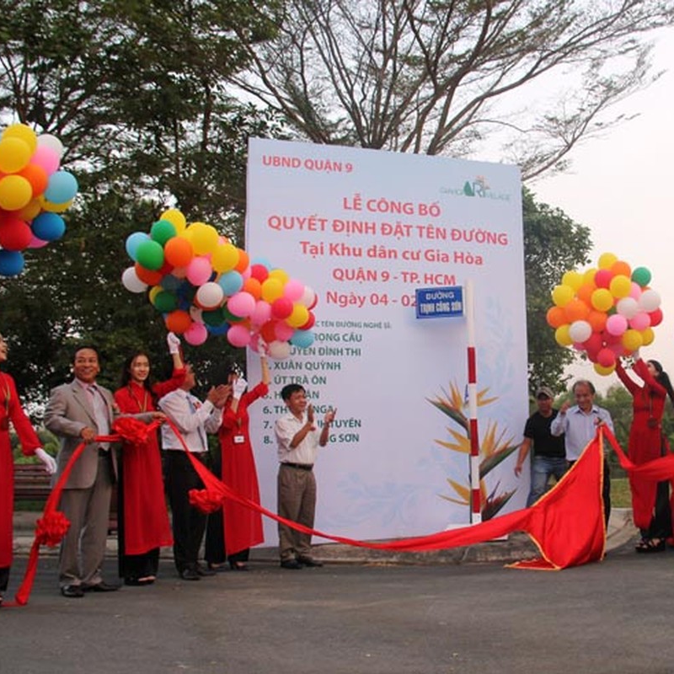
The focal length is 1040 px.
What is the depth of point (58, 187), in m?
6.668
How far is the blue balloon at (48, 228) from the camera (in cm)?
680.1
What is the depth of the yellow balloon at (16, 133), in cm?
653.1
